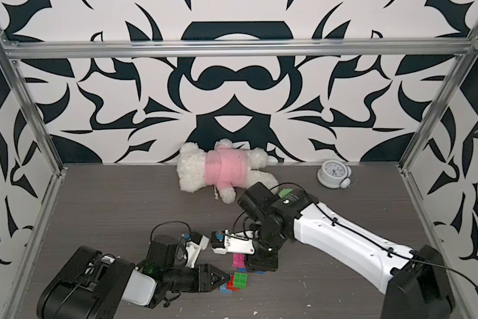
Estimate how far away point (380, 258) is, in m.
0.521
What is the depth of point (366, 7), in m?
0.887
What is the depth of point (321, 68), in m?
1.017
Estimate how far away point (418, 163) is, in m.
1.232
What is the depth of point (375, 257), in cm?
52.4
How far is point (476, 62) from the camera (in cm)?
96.0
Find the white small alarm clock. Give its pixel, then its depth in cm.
(335, 174), 116.0 cm
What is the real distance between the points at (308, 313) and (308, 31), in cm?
71.0
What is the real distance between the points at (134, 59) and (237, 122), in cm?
35.4
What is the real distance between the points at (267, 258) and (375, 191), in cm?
61.3
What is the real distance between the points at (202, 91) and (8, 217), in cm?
64.2
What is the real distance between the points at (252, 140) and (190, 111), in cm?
22.6
